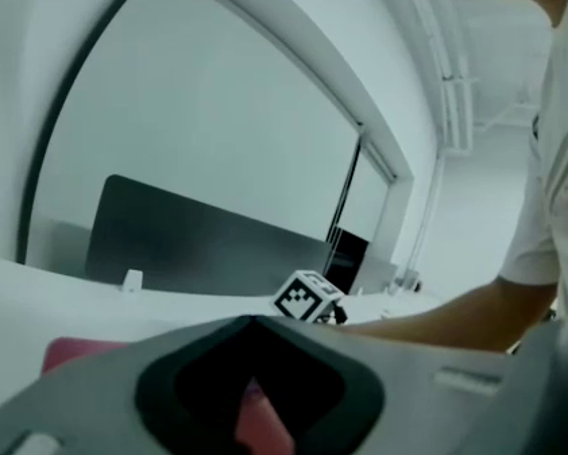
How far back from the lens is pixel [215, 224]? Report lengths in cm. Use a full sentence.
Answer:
Pixel [215, 224] has a depth from the camera of 49.9 cm.
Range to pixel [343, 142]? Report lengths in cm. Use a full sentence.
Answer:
Pixel [343, 142] has a depth from the camera of 115.3 cm.
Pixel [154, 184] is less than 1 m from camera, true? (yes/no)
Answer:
yes
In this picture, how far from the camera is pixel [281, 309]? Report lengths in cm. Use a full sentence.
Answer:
Pixel [281, 309] sits 27.3 cm from the camera.
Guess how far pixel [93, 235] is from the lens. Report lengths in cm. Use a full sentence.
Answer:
Along the camera's viewing axis, pixel [93, 235] is 30.5 cm out.
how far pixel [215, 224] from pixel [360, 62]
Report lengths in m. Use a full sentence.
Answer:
The 3D distance between pixel [215, 224] and pixel [360, 62] comes to 1.090 m.
